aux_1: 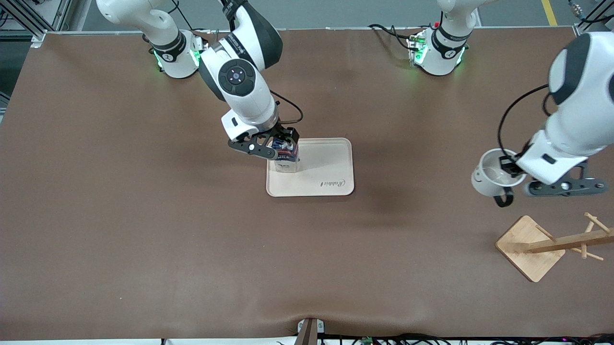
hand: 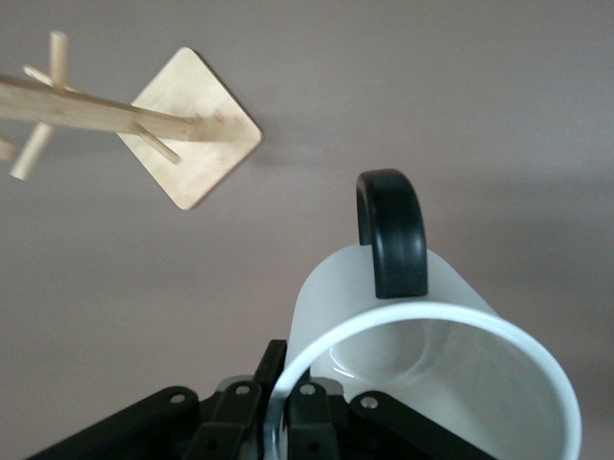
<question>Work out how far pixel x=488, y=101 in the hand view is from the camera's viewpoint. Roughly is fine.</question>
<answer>about 441 mm</answer>
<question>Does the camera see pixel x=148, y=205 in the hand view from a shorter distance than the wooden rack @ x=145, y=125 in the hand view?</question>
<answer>no</answer>
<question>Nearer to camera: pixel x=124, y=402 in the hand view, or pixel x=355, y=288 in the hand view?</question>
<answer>pixel x=355, y=288 in the hand view</answer>
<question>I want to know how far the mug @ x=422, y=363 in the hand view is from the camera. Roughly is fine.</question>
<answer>about 190 mm</answer>
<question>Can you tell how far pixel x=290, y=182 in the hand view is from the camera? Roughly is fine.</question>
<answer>about 502 mm</answer>
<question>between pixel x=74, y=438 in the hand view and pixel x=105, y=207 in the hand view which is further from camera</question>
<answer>pixel x=105, y=207 in the hand view</answer>
